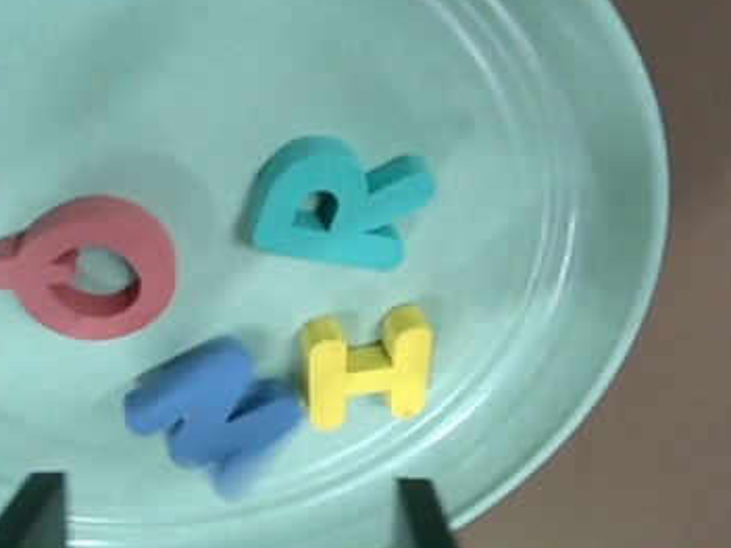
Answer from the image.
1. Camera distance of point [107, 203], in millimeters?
156 mm
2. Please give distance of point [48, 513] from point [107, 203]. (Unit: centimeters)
5.9 cm
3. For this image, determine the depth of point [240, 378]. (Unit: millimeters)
190 mm
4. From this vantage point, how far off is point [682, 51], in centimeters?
17.3 cm
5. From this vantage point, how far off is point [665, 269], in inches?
8.4 in
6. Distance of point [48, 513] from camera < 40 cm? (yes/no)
yes
